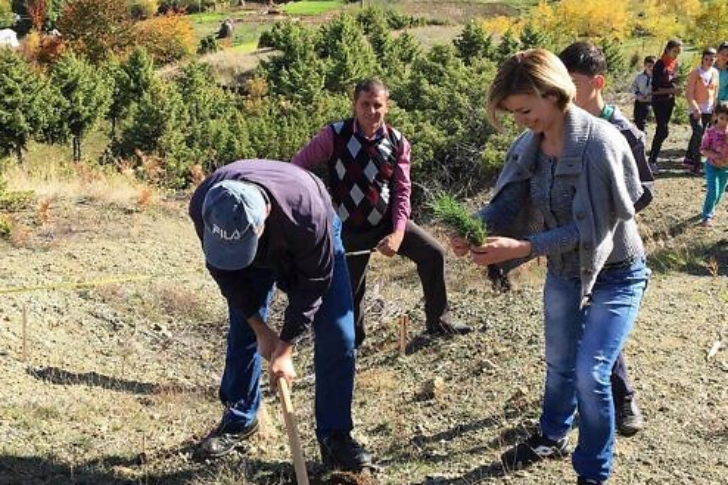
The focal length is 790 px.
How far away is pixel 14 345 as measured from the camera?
5.84 m

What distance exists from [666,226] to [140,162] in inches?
556

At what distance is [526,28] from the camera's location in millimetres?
21630

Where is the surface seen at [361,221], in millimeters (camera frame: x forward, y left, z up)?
(5356, 14, 136)

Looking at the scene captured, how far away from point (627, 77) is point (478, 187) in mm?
12590

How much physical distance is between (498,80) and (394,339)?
3.47 m

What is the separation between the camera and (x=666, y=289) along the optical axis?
22.3 ft

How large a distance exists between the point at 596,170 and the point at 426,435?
2185 millimetres

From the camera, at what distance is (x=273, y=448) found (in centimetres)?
467

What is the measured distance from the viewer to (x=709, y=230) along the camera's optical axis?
27.3 feet

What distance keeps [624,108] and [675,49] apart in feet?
20.2

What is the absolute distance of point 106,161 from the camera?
20805 millimetres

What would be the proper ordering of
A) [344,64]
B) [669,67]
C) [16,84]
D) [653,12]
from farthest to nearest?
1. [653,12]
2. [344,64]
3. [16,84]
4. [669,67]

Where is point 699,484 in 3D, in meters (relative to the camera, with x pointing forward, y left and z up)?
(4.06, -1.75, -1.26)

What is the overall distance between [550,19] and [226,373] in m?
36.0

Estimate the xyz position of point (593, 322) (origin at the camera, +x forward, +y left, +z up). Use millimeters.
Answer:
(3530, -1027, -357)

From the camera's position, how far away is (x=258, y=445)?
4675mm

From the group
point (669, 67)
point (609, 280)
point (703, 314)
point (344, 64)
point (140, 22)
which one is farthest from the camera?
point (140, 22)

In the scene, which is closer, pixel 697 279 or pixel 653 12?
pixel 697 279

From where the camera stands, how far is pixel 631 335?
5853mm

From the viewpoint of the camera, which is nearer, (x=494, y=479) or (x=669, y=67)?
(x=494, y=479)

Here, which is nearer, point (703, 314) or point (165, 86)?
point (703, 314)

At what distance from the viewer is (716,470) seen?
4170 mm
